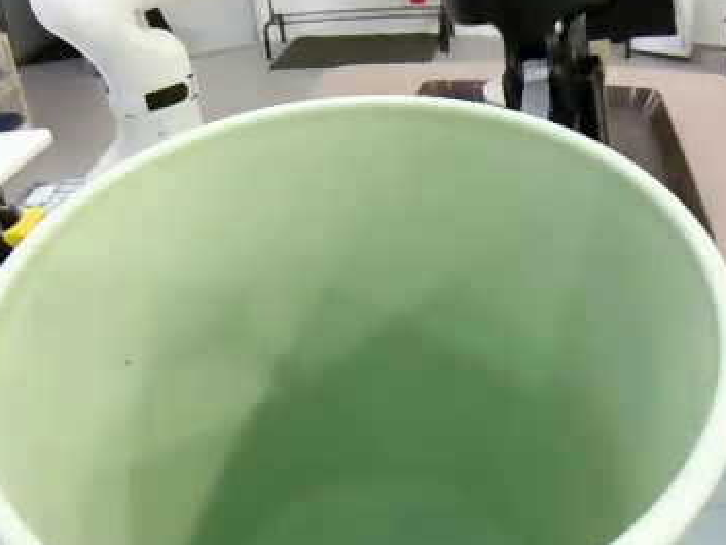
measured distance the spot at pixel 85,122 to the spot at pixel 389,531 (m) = 3.941
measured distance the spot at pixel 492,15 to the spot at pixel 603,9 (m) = 0.040
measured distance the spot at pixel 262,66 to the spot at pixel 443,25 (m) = 1.054
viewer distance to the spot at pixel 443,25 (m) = 4.140
